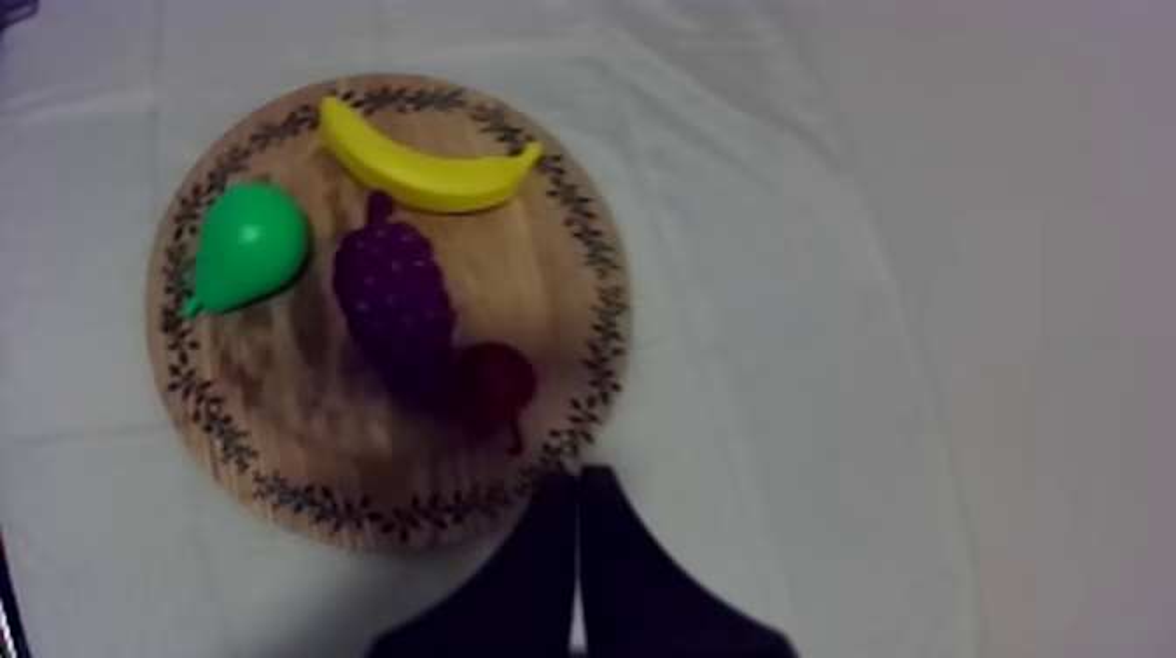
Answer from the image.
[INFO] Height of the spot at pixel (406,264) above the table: 0.049 metres
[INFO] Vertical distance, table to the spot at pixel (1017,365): 0.083 metres
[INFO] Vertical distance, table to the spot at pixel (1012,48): 0.168 metres
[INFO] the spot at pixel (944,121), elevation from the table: 0.091 metres
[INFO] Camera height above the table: 0.401 metres
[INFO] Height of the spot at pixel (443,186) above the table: 0.029 metres
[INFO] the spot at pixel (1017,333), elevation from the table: 0.090 metres
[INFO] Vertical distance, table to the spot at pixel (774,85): 0.000 metres
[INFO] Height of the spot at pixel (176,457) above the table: 0.000 metres
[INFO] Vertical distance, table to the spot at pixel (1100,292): 0.164 metres
